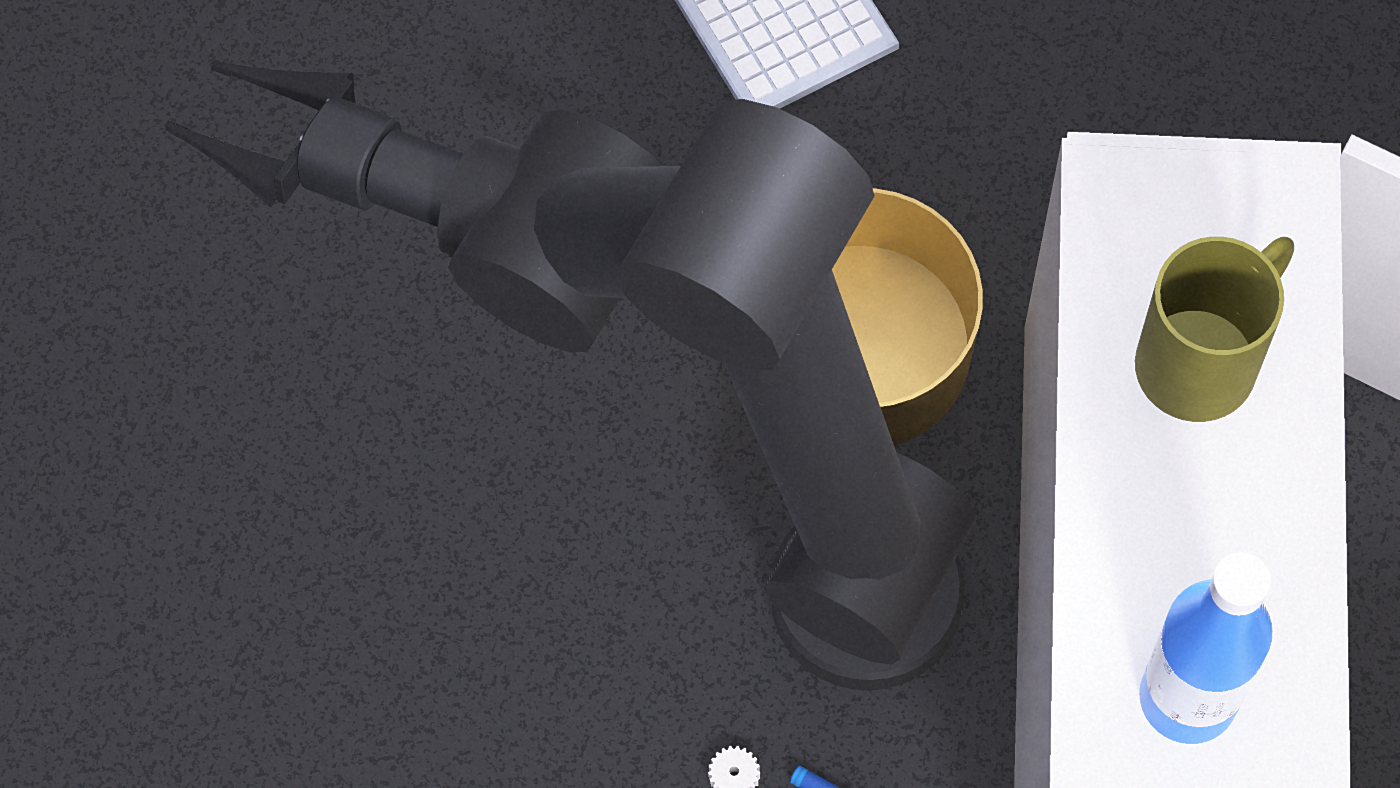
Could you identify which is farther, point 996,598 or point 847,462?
point 996,598

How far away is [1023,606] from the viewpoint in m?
2.224

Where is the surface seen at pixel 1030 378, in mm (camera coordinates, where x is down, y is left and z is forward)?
(-11, -235, 2263)

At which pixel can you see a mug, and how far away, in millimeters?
(1215, 315), 2007 millimeters

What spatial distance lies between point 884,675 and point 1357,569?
35.4cm

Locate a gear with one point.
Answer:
(732, 764)

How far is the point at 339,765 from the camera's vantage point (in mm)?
2248

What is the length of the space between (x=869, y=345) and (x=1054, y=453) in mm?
375

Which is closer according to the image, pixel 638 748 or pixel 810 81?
pixel 638 748

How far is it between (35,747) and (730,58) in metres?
0.727

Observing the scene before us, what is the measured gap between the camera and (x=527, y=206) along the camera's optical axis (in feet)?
6.443

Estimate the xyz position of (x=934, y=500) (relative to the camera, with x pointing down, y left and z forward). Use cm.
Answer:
(7.2, -15.9, 215.2)

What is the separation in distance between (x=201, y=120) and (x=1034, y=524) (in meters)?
0.733

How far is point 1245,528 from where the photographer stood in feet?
6.430

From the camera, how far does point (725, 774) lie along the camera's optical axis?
87.63 inches

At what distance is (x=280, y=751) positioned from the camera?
225.3 cm

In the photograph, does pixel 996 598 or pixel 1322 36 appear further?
pixel 1322 36

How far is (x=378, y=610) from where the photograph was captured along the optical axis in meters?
2.289

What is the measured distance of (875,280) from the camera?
93.28 inches
